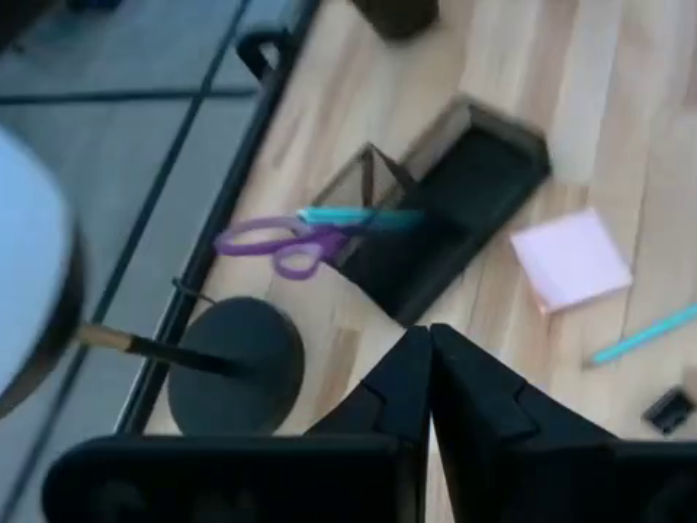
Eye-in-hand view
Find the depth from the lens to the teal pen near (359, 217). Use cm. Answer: 40.8 cm.
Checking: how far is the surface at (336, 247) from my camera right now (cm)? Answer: 38.6 cm.
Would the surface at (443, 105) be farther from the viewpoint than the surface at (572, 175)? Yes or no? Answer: Yes.
